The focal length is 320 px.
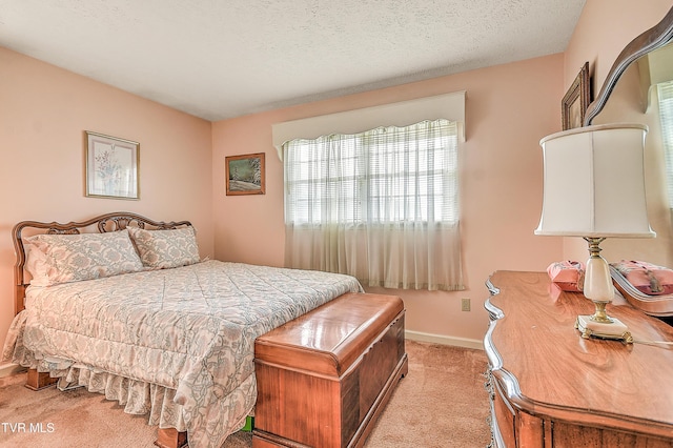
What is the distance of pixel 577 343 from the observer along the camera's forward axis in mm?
849

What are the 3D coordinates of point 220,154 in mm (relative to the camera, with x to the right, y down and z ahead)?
(-1566, -942, 4289)

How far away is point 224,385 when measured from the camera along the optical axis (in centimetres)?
143

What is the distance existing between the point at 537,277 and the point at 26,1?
11.4 ft

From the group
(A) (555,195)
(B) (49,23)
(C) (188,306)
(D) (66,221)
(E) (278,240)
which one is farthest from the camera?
(E) (278,240)

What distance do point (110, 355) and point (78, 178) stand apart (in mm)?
1964

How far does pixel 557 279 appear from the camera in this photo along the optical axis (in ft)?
4.61

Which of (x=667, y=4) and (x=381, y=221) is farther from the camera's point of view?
(x=381, y=221)

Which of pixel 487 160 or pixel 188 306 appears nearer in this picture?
pixel 188 306

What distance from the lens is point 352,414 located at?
1.54m

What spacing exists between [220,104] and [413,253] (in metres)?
2.75

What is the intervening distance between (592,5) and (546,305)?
1913 millimetres

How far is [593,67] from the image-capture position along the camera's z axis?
1.91 metres

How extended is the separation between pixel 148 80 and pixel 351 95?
200cm

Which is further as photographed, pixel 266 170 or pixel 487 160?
pixel 266 170

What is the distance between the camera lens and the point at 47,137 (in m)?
2.70

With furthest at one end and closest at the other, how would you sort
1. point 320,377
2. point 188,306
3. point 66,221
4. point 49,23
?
point 66,221, point 49,23, point 188,306, point 320,377

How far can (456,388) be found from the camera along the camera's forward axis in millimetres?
2217

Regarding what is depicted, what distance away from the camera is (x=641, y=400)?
59 cm

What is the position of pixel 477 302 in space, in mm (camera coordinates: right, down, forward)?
(1308, 724, 2943)

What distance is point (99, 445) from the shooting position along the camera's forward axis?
1664 mm

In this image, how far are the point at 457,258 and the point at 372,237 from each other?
0.83m

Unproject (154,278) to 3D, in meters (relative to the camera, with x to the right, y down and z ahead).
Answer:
(-1.48, 0.44, 2.58)
